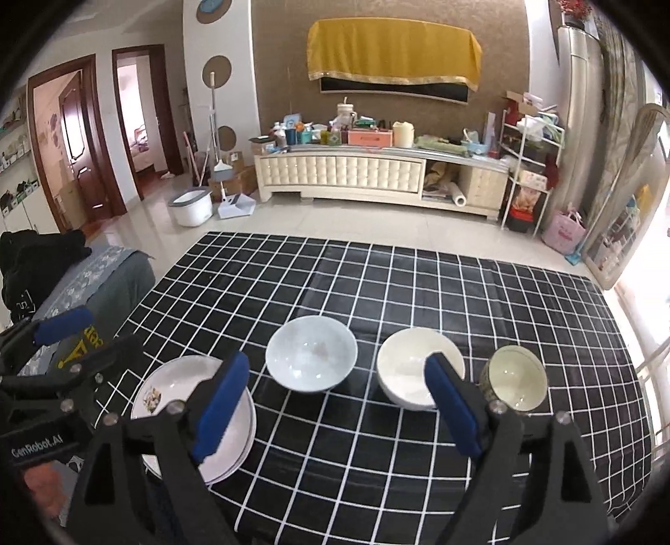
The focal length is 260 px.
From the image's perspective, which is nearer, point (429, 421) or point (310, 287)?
point (429, 421)

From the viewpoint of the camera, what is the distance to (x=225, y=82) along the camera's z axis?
1.45 metres

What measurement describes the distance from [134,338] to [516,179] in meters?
1.82

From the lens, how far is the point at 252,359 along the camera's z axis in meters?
0.36

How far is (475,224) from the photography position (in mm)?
1496

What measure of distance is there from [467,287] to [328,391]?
333mm

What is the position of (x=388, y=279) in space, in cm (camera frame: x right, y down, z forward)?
(10.1, -1.0, 48.4)

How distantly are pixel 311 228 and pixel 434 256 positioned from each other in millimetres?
1034

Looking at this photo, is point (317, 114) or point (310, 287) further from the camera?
point (317, 114)

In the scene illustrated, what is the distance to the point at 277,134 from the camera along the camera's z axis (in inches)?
57.79

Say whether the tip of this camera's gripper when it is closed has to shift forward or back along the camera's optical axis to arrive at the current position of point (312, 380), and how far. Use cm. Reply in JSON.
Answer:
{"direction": "forward", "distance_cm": 19.2}

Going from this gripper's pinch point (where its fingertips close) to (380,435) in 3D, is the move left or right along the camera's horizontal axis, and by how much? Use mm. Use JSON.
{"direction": "right", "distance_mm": 53}

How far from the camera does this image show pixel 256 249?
1.890 feet

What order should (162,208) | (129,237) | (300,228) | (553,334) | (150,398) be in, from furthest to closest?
(162,208), (129,237), (300,228), (553,334), (150,398)

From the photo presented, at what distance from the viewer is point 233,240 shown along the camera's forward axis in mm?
613

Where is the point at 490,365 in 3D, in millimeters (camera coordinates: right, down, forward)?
(200, 105, 276)

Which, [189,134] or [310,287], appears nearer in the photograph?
[310,287]

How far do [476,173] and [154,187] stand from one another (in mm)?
3589

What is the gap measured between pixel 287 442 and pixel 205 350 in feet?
0.67

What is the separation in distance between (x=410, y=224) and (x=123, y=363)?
1.56 metres

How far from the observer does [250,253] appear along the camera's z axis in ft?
1.85

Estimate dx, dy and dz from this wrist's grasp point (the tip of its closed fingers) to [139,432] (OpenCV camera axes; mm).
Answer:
(-66, 12, -74)

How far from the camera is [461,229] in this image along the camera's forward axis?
4.735 feet

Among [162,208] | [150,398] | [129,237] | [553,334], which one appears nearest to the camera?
[150,398]

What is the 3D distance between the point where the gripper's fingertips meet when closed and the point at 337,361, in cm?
21.3

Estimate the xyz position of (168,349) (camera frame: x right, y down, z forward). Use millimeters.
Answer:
(-291, 114, 368)

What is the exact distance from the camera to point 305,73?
1.38 m
